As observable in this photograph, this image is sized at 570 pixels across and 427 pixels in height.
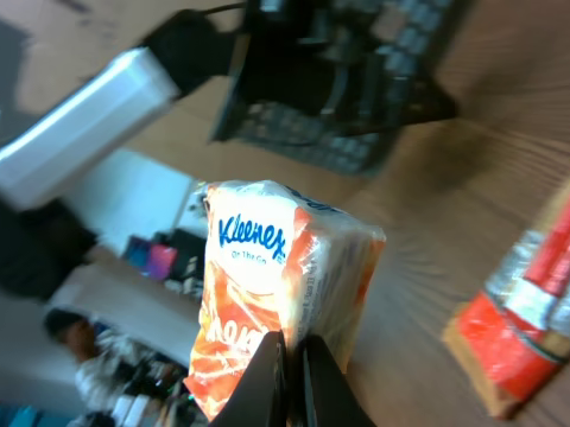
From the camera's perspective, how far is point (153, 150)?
0.808 meters

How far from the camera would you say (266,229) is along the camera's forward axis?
10.5cm

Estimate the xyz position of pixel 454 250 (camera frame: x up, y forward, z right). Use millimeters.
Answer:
(-39, 396, 177)

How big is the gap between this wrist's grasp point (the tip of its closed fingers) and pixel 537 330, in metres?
0.233

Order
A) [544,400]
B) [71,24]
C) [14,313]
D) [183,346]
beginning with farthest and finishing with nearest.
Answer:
[14,313], [71,24], [183,346], [544,400]

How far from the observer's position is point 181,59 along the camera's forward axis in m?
0.328

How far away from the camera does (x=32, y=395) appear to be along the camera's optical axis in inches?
141.60

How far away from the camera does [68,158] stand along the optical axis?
0.348 meters

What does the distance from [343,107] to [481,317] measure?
219 mm

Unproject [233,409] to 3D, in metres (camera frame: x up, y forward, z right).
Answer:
(-0.030, 0.060, -0.008)

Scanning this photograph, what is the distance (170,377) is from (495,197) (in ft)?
4.786

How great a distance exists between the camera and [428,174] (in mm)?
489

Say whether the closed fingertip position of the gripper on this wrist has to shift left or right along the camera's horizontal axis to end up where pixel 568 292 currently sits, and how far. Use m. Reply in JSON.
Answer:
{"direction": "right", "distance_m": 0.182}

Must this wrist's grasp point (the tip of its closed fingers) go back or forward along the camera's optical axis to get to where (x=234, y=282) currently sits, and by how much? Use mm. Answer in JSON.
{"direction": "forward", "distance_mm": 21}

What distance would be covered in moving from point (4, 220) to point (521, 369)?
431 millimetres

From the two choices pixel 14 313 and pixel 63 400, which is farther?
pixel 63 400

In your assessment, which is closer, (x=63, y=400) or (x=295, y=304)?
(x=295, y=304)

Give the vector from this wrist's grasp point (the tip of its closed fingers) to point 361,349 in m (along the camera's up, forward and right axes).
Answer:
(-0.135, 0.383, 0.093)

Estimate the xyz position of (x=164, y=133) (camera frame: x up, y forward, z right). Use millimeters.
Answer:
(165, 799, -247)

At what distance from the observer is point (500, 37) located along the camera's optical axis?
1.501 feet

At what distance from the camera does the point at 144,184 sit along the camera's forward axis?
2880mm

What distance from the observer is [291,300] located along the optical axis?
90 millimetres

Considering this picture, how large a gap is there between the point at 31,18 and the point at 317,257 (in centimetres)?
94.8

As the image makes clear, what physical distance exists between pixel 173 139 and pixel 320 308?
30.40 inches

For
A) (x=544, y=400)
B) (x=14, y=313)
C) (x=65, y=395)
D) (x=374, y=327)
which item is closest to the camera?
(x=544, y=400)

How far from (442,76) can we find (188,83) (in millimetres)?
387

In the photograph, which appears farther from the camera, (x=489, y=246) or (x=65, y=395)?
(x=65, y=395)
